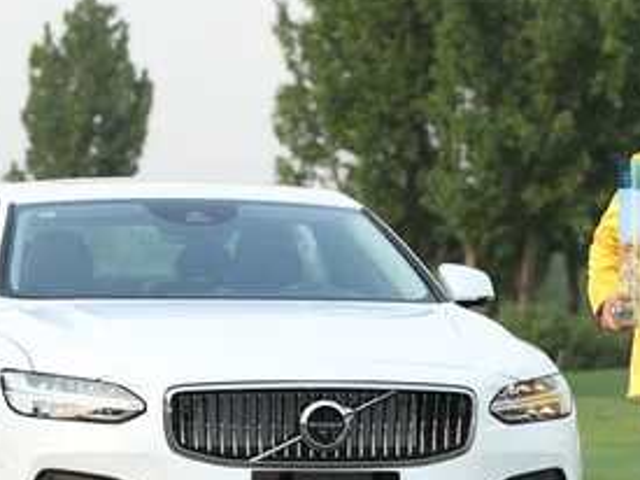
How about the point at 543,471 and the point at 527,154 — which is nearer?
the point at 543,471

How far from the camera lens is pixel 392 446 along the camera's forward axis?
10.1 meters

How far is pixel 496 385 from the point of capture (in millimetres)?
10277

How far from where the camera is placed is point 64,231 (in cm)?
1165

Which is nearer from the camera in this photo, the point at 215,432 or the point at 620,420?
the point at 215,432

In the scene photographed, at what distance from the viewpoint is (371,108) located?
72341mm

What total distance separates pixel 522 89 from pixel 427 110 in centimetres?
263

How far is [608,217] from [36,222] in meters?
2.45

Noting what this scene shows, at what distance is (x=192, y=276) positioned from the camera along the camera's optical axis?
11423 mm

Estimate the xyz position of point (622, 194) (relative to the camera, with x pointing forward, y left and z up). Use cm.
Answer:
(1041, -112, 17)

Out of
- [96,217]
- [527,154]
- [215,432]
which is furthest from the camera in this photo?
[527,154]

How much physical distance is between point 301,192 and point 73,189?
3.39ft

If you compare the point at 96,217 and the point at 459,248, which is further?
the point at 459,248

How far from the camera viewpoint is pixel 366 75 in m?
72.2

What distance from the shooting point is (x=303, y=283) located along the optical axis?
37.7ft

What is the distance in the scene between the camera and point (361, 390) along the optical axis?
10036mm

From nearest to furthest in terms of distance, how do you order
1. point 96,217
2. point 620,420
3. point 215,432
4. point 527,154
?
point 215,432, point 96,217, point 620,420, point 527,154

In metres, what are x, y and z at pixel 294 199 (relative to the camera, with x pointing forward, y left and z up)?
(12.12, 0.11, 0.17)

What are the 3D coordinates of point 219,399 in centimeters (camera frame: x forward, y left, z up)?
(998, 35, -56)

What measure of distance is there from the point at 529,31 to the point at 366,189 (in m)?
7.77

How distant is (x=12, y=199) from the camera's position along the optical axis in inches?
471

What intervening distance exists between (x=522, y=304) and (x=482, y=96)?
18.3ft

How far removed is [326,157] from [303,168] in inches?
31.6
